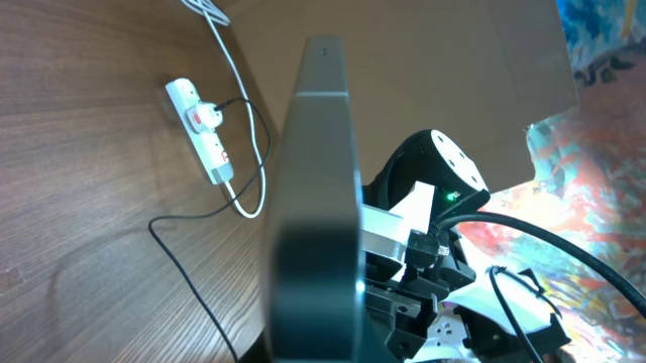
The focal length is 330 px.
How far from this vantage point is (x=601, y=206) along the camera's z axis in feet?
6.974

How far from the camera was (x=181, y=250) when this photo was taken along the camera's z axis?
49.6cm

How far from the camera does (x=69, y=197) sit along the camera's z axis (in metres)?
0.367

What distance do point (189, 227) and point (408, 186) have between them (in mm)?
409

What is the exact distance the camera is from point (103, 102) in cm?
45.0

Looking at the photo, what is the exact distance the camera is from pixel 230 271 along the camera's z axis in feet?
1.930

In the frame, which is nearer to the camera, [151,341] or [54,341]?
[54,341]

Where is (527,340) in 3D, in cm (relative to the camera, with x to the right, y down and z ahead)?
(23.5, 18.2, 37.3)

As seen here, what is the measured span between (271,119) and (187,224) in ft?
1.708

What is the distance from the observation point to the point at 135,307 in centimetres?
39.9

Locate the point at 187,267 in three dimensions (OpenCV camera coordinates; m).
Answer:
(-0.207, 0.130, 0.495)

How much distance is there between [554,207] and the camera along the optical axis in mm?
2177

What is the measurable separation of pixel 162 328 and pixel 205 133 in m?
0.336

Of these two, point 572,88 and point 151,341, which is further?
point 572,88

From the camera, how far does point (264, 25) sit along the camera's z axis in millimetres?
924

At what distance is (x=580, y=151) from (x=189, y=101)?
94.42 inches

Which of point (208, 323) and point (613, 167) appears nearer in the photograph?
point (208, 323)

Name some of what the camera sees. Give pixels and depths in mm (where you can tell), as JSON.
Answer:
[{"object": "phone", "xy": [318, 182]}, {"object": "socket", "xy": [213, 155], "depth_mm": 615}, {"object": "charger cable", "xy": [188, 280]}]
